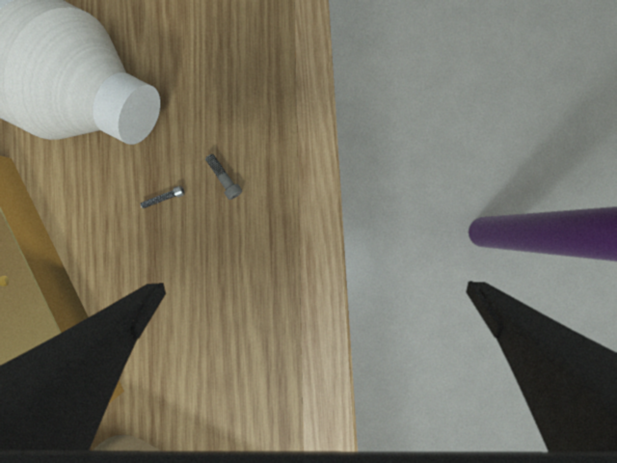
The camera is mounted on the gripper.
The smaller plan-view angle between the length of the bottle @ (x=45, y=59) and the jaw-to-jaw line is 28°.
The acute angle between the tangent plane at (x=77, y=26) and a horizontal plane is 61°.
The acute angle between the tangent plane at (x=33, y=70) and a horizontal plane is 37°.
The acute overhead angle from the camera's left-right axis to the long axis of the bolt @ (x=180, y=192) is 21°.
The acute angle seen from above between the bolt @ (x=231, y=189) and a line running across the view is 55°.
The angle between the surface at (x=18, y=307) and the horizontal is 0°.
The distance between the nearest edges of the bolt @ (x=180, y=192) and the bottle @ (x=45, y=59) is 2.9 cm.
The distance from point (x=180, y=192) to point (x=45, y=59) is 8.0 cm.
